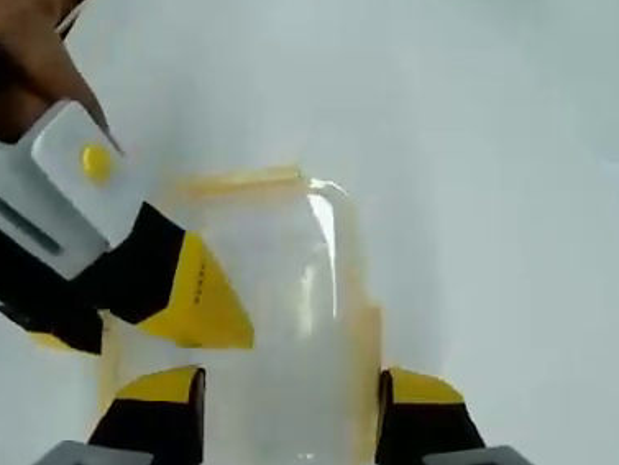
camera proximity the spot at pixel <48, 232> vs the spot at pixel <276, 184>: the spot at pixel <48, 232>
the spot at pixel <519, 306>/the spot at pixel <183, 15> farther from lens: the spot at pixel <183, 15>
closer to viewer the spot at pixel <46, 40> vs the spot at pixel <488, 336>: the spot at pixel <46, 40>
depth to the spot at pixel <299, 372>: 18.8 cm
the spot at pixel <276, 184> distance from the spot at pixel <519, 306>: 17.7 cm
Euclidean the spot at pixel <48, 232>–the spot at pixel <299, 372>: 16.1 cm
